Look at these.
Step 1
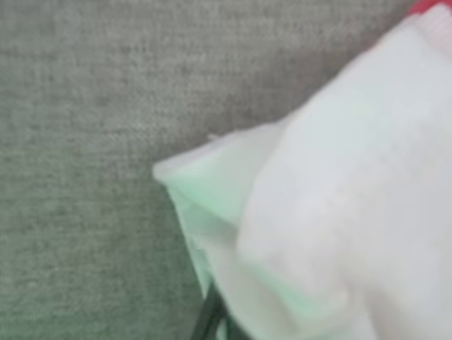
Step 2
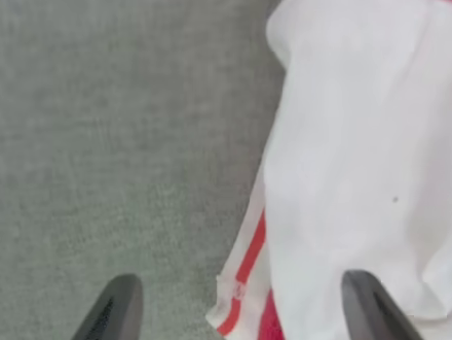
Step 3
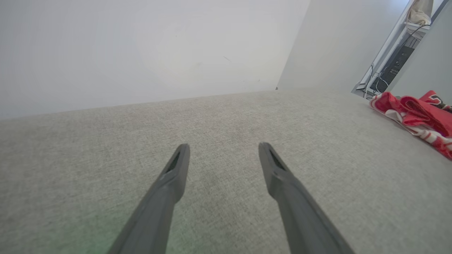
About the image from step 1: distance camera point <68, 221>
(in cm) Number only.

9.1

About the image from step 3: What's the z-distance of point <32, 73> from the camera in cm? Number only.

24.9

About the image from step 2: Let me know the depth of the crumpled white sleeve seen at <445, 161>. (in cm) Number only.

13.8

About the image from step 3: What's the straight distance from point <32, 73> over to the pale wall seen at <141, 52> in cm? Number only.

16.8

